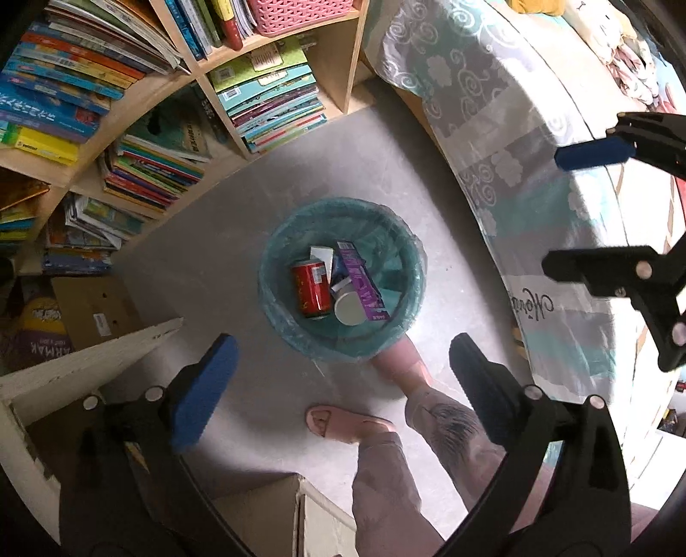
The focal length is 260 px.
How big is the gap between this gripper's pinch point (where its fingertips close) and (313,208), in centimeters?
27.8

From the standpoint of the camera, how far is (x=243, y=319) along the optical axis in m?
0.62

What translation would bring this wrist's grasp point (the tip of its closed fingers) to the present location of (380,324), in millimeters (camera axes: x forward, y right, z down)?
(308, 63, 61)

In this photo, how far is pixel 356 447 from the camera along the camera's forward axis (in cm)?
64.2

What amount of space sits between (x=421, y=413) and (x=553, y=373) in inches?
15.09

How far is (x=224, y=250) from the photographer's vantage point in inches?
24.51

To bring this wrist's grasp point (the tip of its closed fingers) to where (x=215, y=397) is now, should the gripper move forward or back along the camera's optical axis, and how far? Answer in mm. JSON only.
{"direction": "back", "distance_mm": 46}

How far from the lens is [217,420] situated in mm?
602

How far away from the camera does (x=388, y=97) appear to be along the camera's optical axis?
67.0 centimetres

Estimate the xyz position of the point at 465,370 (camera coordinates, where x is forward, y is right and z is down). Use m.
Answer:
(0.092, 0.049, 0.041)

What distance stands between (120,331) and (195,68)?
606 mm

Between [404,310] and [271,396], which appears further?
[271,396]

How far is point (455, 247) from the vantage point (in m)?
0.68

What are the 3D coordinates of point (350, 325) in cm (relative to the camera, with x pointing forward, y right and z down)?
(50.4, 1.3, 11.2)

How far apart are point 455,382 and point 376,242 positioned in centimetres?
50.9

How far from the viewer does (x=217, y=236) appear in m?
0.62

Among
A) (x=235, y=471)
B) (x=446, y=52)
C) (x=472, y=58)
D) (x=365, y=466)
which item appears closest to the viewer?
(x=472, y=58)

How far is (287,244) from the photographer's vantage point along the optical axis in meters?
0.43

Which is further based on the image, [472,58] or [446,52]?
[446,52]

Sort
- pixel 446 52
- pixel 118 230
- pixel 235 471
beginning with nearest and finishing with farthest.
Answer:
1. pixel 446 52
2. pixel 118 230
3. pixel 235 471

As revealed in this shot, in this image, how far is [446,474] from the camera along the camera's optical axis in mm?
670

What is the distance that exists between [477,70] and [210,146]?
658 millimetres

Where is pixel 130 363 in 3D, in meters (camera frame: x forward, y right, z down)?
(0.515, -0.592, 0.265)

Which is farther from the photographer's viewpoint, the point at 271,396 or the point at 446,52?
the point at 271,396

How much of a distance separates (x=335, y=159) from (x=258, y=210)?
24.1 centimetres

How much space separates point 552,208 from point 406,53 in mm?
404

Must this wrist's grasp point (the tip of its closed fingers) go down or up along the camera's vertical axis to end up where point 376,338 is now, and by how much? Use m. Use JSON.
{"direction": "down", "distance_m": 0.077}
